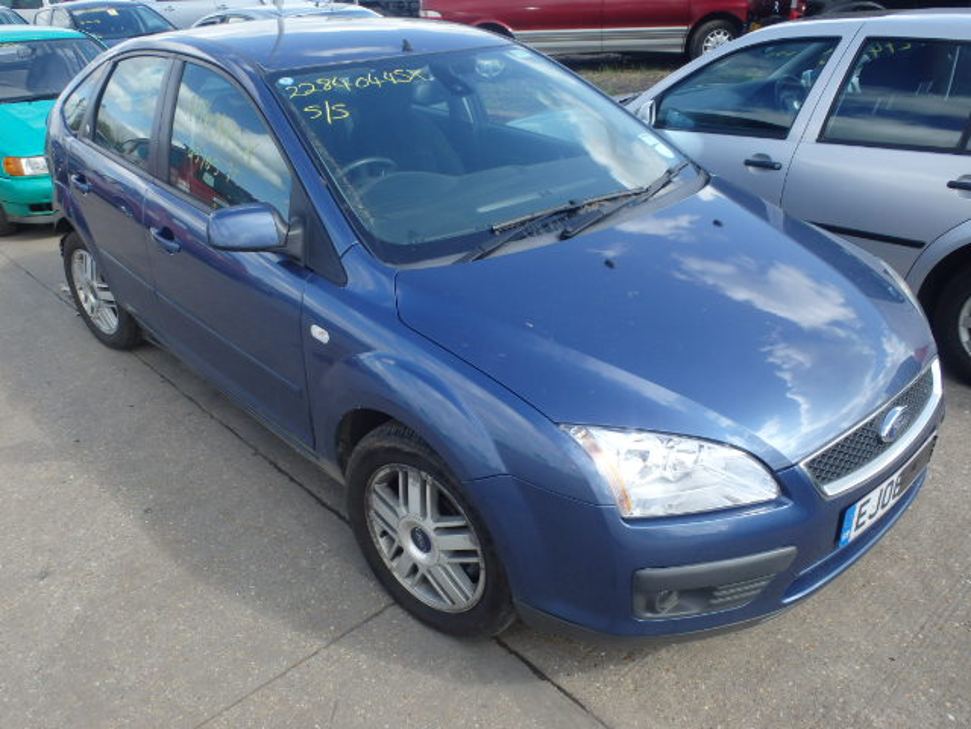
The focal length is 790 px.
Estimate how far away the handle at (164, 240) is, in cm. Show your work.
Endpoints: (153, 227), (175, 253)
Physical size: about 12.2 cm
Apparent size = sqrt((175 - 153)^2 + (253 - 227)^2) = 34 px
Distance from the camera = focal length * physical size / apparent size = 790 * 12.2 / 34 = 283.5 cm
